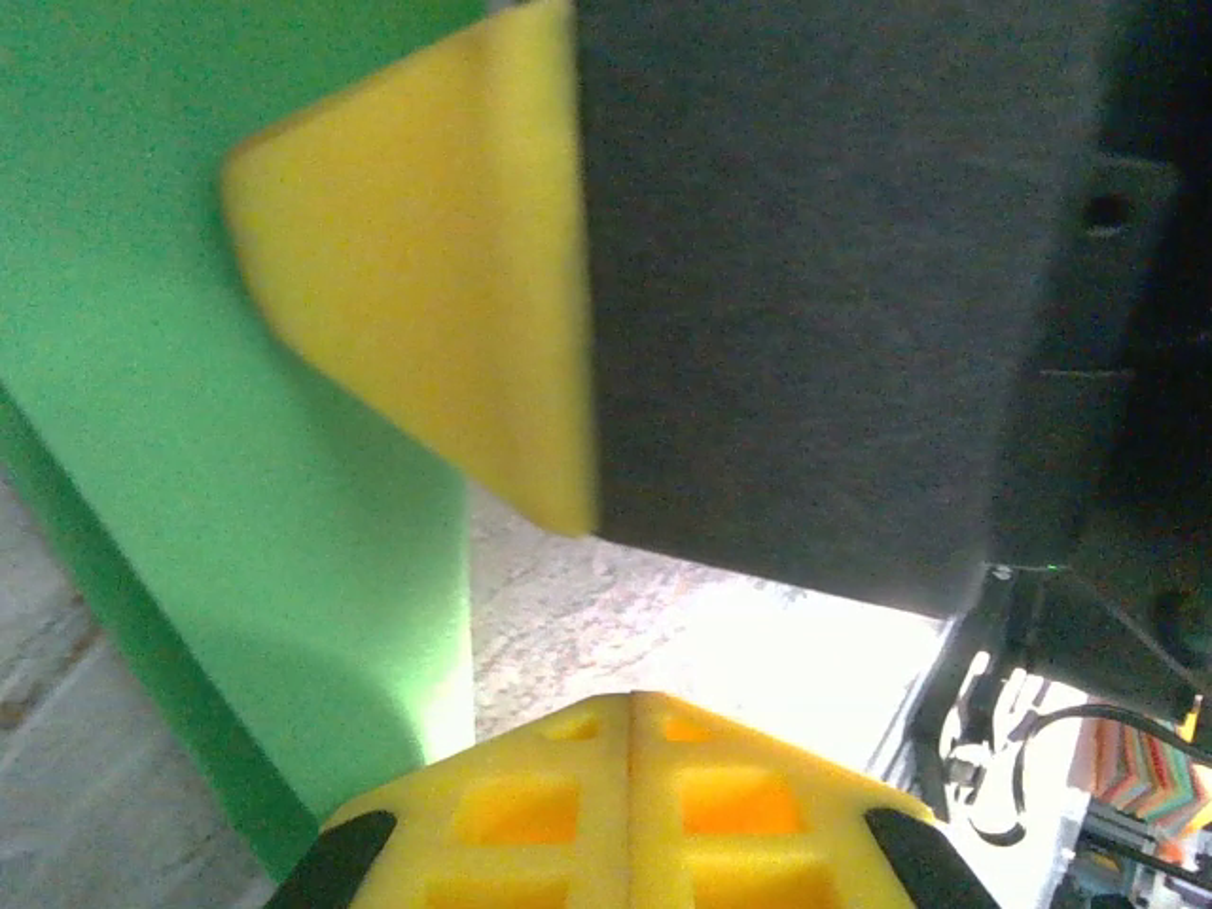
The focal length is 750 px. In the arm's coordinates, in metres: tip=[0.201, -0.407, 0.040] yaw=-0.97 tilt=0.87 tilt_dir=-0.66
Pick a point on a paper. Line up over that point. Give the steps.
Paper: at (207, 493)
Spot straight below the gripper: (503, 671)
Error right in the picture ≈ -0.038 m
Error up in the picture ≈ 0.035 m
Picture right, in the arm's axes = (cos(yaw), sin(yaw)) = (cos(-0.97), sin(-0.97)) = (0.565, -0.825)
Picture up, in the arm's axes = (-sin(yaw), cos(yaw)) = (0.825, 0.565)
Move = error right · picture right + error up · picture up = -0.038 · (0.565, -0.825) + 0.035 · (0.825, 0.565) = (0.007, 0.051) m
Target = tip + move = (0.201, -0.407) + (0.007, 0.051) = (0.208, -0.356) m
Distance to move = √(0.007² + 0.051²) = 0.051 m
Lined up already (within 0.02 m)? 0.051 ≥ 0.02, so no
